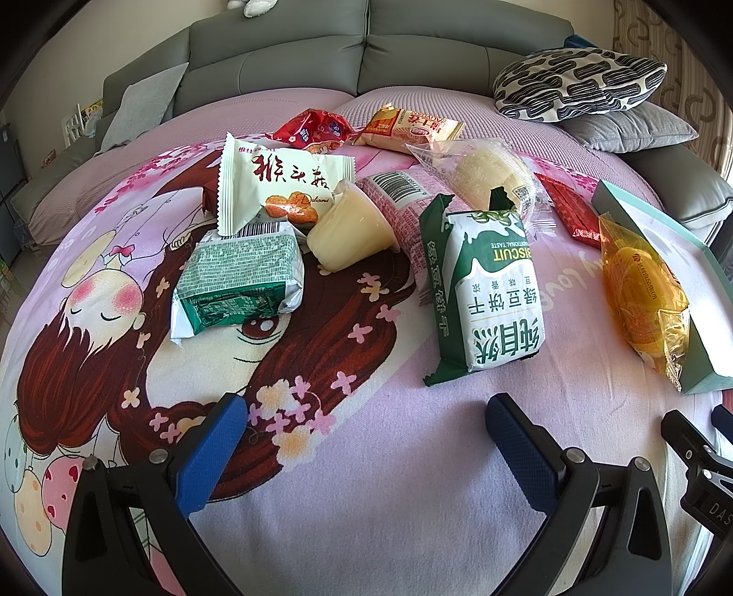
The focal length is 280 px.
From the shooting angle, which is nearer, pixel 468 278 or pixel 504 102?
pixel 468 278

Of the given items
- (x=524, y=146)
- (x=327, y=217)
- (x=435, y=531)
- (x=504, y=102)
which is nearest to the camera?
(x=435, y=531)

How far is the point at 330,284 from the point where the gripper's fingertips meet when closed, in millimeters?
55

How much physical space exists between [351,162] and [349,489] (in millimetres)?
189

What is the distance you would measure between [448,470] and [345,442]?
0.131ft

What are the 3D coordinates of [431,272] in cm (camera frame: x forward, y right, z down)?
(11.4, 2.8, -1.8)

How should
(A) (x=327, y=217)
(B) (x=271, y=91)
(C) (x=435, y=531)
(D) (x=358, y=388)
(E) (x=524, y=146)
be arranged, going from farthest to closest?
(B) (x=271, y=91)
(E) (x=524, y=146)
(A) (x=327, y=217)
(D) (x=358, y=388)
(C) (x=435, y=531)

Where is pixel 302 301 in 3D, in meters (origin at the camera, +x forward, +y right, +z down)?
(0.136, -0.031, -0.007)

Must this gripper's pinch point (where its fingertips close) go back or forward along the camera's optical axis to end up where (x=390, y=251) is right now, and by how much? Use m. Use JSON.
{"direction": "forward", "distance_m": 0.026}

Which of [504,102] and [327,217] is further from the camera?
[504,102]

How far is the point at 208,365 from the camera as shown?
0.377 ft

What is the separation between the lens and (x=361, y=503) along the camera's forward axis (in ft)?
0.269

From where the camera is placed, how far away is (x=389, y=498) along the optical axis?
0.272 ft

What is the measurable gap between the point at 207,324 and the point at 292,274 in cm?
4.9

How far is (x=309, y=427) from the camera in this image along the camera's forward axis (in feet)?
0.327

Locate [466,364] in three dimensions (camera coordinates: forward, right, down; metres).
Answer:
(0.098, 0.038, 0.018)

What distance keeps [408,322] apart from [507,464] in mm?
75

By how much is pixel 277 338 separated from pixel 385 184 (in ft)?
0.345

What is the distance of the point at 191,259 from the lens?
12.3 cm

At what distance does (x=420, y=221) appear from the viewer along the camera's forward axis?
4.69 inches

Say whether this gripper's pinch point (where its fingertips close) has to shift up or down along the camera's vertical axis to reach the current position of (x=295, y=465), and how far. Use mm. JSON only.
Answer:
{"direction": "down", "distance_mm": 20}

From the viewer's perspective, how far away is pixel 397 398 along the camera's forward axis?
106 millimetres

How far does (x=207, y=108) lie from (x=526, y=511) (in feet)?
3.431

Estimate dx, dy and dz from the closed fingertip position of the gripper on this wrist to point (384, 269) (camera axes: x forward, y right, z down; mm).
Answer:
(18, 10, -59)

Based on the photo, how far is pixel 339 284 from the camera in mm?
142

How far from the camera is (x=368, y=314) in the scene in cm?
13.1

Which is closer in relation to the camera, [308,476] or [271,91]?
[308,476]
